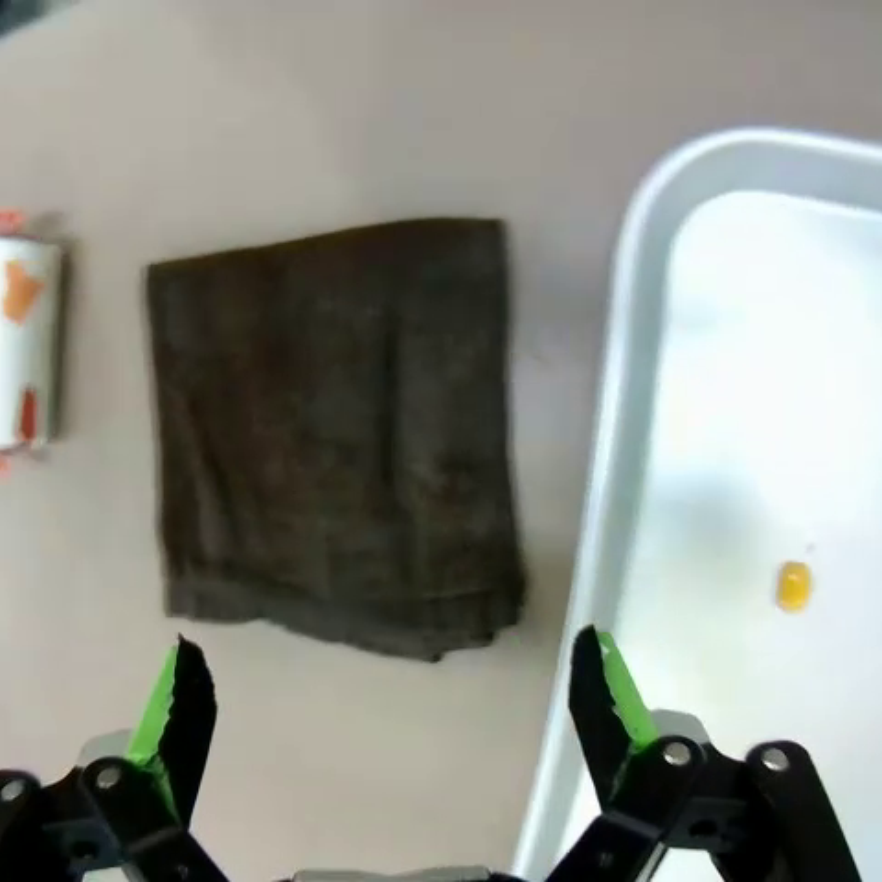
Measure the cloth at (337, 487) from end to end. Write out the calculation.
Physical span ≈ 16.6 cm
Edge pixels: (324, 236), (345, 641)
Span in the image = √((345 − 324)² + (641 − 236)²) = 406 px
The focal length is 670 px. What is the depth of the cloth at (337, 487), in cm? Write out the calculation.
Distance from the camera = focal length × physical span ÷ span in the image = 670 × 16.6 ÷ 406 = 27.4 cm
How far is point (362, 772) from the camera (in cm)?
28.5
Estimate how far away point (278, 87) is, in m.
0.270
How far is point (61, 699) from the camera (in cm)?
37.0
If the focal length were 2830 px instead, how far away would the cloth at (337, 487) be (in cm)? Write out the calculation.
Distance from the camera = focal length × physical span ÷ span in the image = 2830 × 16.6 ÷ 406 = 115.7 cm
